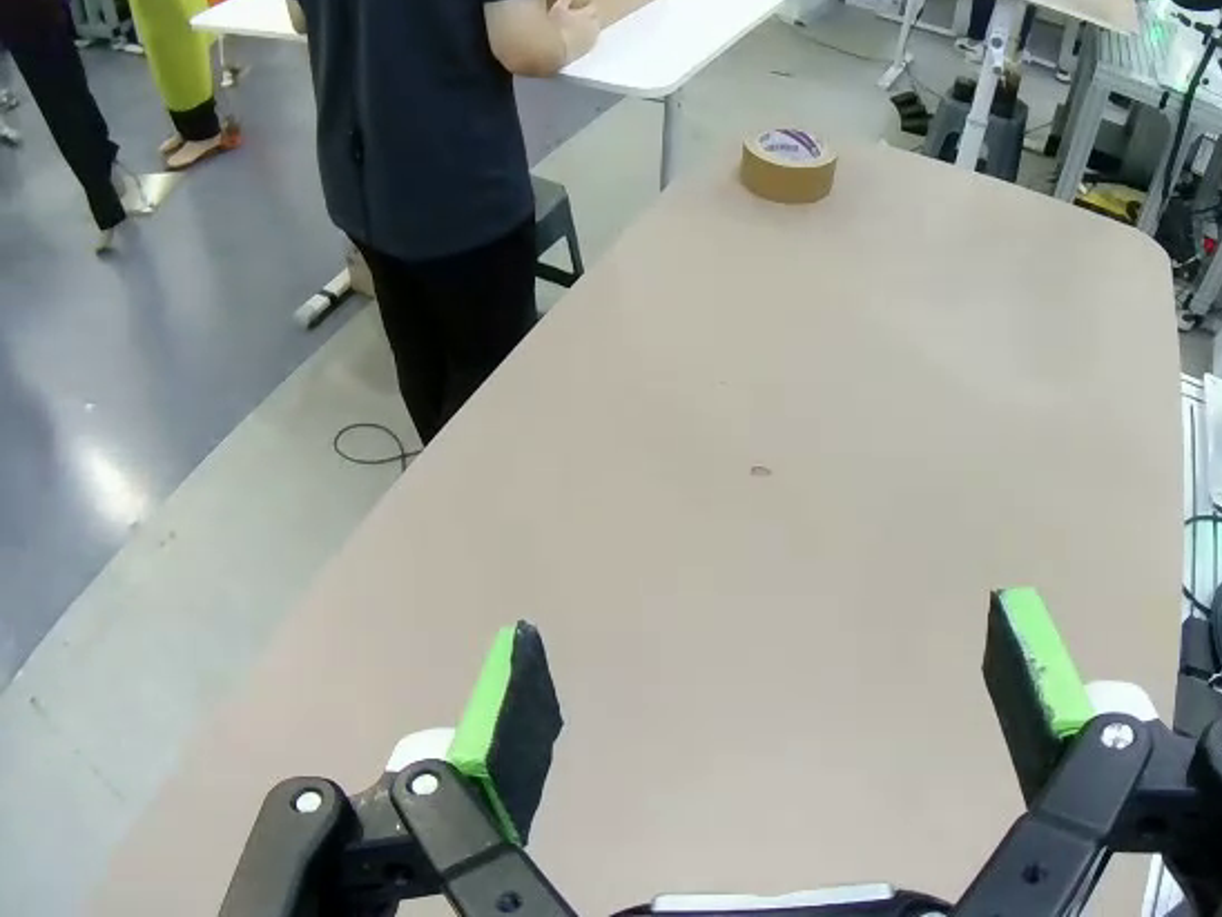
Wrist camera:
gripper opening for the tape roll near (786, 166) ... 4.3in
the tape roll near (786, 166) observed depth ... 33.8in
